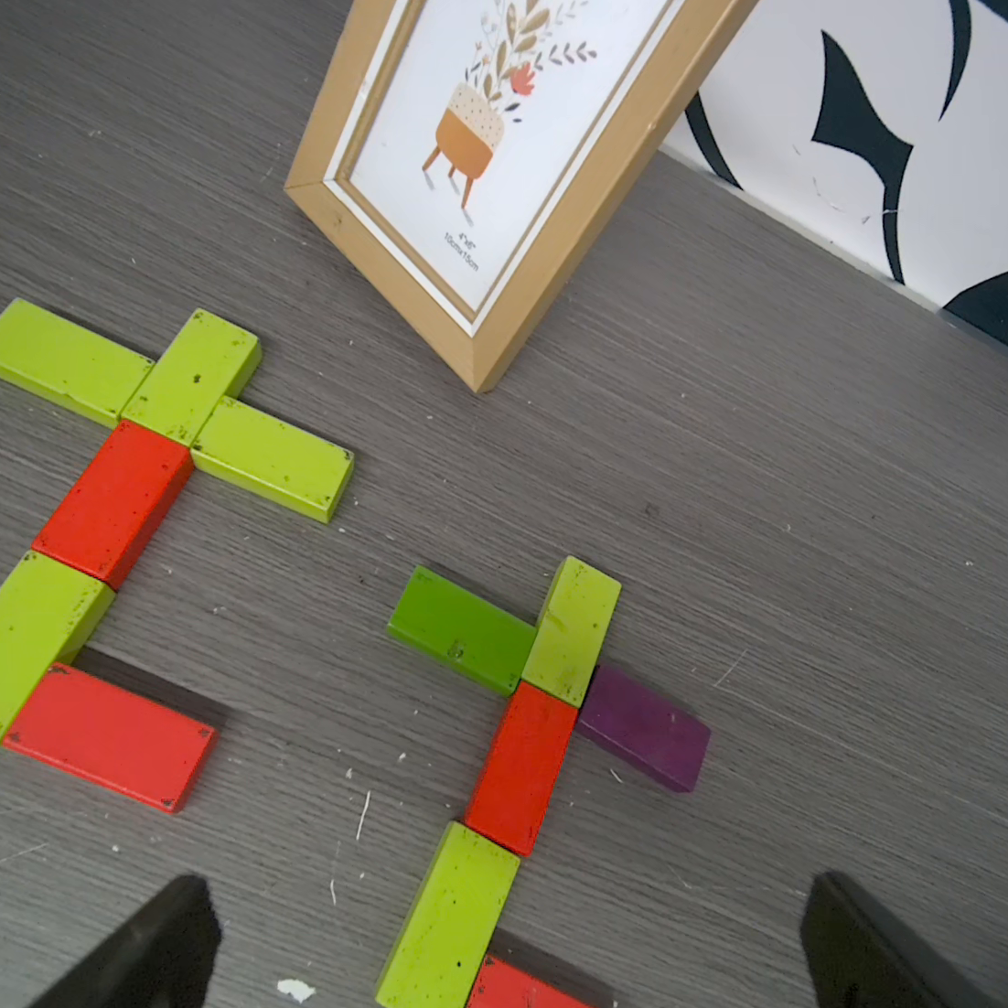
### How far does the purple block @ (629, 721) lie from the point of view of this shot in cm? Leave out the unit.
26.7

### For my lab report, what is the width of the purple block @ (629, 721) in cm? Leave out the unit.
3.1

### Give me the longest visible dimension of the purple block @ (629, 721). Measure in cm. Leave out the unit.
5.9

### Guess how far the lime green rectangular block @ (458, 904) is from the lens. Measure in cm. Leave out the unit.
22.6

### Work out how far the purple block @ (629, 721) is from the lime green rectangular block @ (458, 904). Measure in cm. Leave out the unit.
9.7

